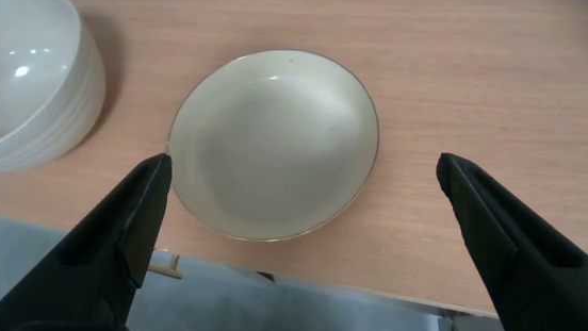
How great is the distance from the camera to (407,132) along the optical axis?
278 mm

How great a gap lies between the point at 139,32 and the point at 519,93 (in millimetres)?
372

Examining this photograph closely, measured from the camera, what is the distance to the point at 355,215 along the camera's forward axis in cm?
25.6

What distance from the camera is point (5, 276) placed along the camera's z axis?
0.618m

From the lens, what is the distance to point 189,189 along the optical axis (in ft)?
0.870

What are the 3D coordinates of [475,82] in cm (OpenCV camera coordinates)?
(14.7, -6.7, 28.8)

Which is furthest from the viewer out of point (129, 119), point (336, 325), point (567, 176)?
point (336, 325)

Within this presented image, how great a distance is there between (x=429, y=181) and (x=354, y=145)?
0.061 metres

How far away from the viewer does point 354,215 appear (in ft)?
0.840

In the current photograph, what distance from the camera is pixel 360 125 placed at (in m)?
0.270

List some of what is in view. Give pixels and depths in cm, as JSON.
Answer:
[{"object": "bowl", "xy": [15, 76], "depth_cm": 33.8}, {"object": "dish", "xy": [274, 145], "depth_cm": 29.5}]

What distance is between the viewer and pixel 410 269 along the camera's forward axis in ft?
0.765

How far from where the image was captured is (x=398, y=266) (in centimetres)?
23.5

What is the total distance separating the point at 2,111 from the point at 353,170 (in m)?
0.339

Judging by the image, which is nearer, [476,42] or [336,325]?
[476,42]

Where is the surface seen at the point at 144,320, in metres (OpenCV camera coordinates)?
(-0.440, 0.457, 0.993)

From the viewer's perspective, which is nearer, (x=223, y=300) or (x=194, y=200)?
(x=194, y=200)

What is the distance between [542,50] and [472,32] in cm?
5.6
